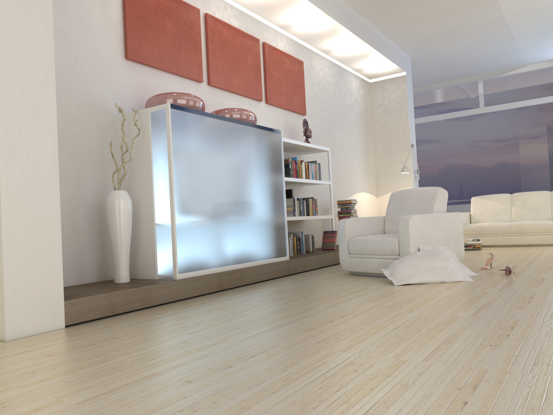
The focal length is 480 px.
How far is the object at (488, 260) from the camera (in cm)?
478.7
